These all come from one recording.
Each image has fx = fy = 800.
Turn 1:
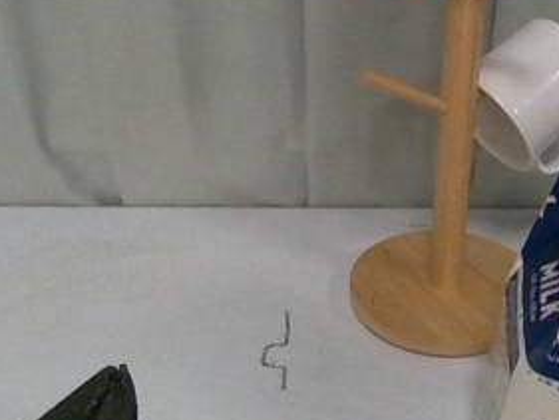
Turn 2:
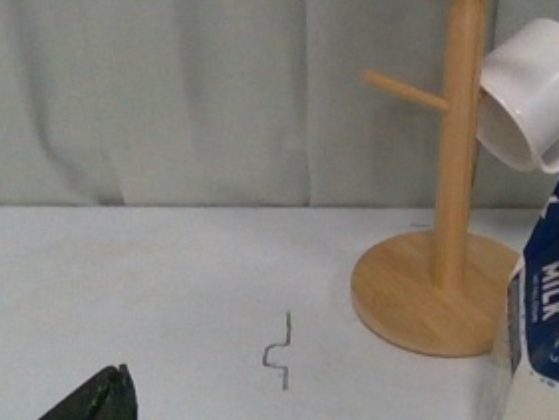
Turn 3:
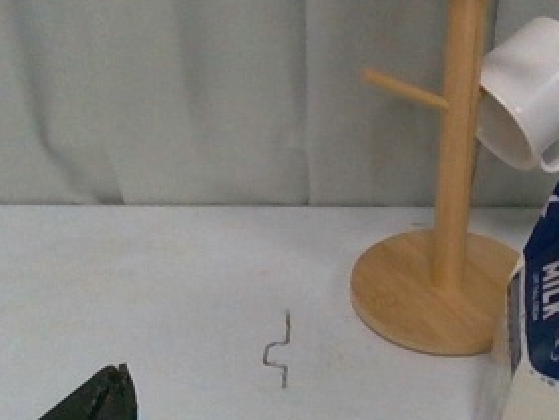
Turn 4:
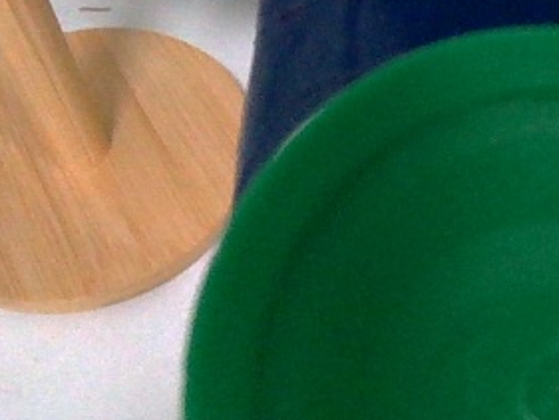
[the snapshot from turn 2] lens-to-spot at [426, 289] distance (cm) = 50.4
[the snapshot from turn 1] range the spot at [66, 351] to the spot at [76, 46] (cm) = 19.9
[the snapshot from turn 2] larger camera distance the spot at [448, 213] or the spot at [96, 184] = spot at [96, 184]
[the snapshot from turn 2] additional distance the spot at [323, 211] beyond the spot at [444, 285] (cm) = 12.1
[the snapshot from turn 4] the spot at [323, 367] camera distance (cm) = 5.9
